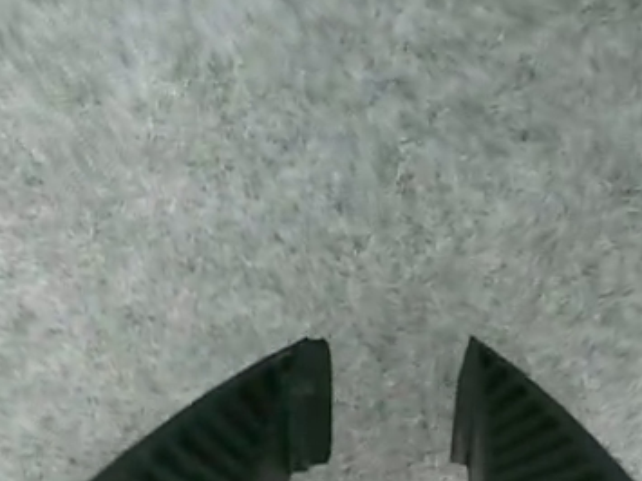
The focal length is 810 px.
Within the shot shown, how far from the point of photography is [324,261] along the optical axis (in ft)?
0.79

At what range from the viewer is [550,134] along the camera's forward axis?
0.23 metres

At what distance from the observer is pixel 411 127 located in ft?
0.74

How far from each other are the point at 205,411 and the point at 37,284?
0.15m

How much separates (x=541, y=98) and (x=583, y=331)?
0.237 feet

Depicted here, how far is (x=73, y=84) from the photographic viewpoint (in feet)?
0.75

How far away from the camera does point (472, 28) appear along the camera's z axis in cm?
21.7

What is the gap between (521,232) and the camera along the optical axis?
0.23 meters

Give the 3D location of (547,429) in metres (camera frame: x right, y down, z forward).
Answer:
(0.031, 0.026, 0.109)

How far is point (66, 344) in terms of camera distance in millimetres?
254

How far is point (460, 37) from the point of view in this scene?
0.22 metres

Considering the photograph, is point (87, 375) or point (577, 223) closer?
point (577, 223)

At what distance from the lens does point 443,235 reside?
0.772ft

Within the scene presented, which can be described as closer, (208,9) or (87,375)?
(208,9)

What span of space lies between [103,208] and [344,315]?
0.08 metres

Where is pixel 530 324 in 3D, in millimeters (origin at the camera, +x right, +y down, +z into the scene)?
(63, 25, 242)

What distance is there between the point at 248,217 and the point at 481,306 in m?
0.07

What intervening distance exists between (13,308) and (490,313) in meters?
0.14

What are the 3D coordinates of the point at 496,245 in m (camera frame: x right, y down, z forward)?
(0.051, 0.001, 0.235)

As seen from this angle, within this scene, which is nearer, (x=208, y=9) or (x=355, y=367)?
(x=208, y=9)

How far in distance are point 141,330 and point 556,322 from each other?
4.91 inches
